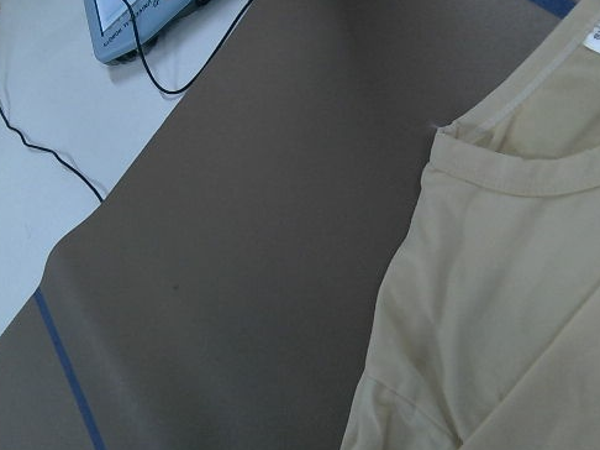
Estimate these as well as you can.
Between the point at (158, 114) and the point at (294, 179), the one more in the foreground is the point at (294, 179).
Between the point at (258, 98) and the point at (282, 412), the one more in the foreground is the point at (282, 412).
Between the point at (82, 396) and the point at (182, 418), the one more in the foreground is the point at (182, 418).
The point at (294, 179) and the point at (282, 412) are 141 mm apart.
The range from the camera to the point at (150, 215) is 428 mm.
